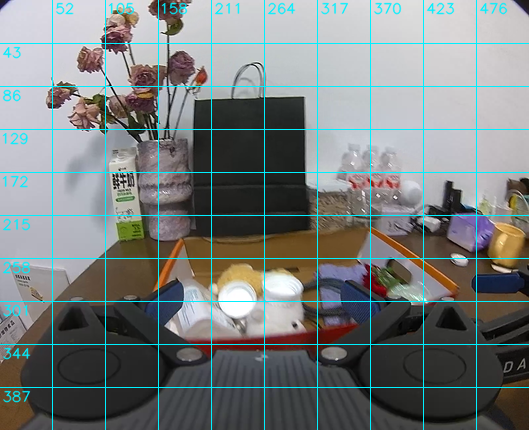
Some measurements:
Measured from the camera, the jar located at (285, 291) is 239 mm away.
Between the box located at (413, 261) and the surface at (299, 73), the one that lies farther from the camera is the surface at (299, 73).
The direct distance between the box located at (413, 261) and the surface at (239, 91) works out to 566 mm.
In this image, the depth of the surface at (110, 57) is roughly 516 mm.
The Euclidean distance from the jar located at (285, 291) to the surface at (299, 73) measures 590 mm.
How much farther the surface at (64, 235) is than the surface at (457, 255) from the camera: 247 mm.
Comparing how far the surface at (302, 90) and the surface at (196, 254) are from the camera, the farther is the surface at (302, 90).
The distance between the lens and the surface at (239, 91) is 590 mm.
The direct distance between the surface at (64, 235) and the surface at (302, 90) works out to 899 mm.
